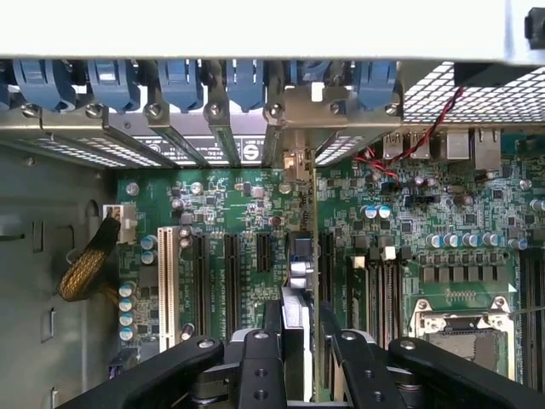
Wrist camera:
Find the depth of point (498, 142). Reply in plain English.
0.201 m or so.

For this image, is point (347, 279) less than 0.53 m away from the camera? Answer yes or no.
Yes.

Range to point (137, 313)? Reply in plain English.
About 0.216 m.

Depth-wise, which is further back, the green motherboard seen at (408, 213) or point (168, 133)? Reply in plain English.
My answer is the green motherboard seen at (408, 213).

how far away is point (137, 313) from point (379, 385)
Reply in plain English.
I'd say 0.180 m.

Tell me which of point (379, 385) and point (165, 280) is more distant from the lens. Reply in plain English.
Point (165, 280) is deeper.

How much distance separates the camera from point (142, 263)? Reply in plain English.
It's 0.217 m away.

